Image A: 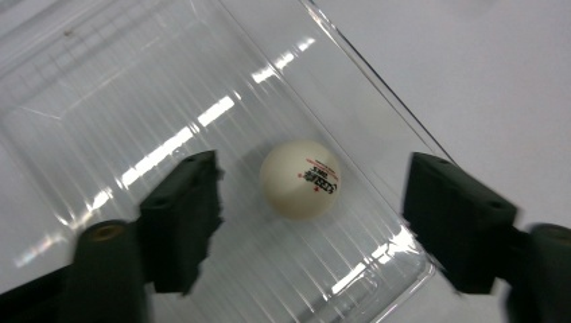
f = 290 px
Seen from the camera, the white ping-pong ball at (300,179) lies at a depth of 13 cm.
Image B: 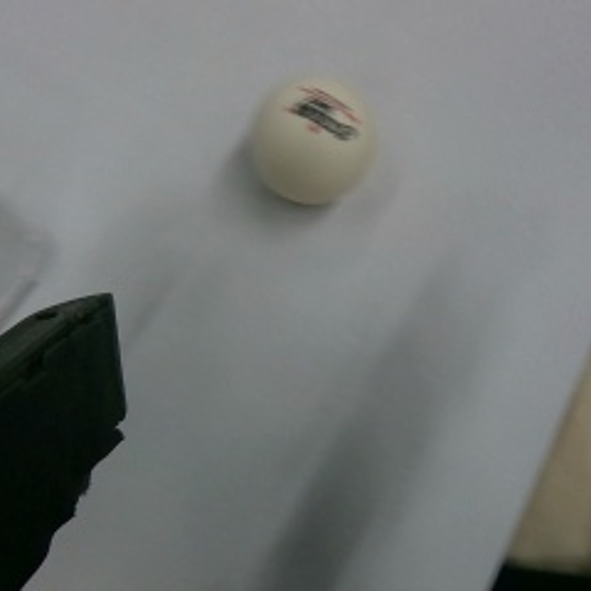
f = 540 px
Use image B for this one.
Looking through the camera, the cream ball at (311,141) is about 16 cm away.
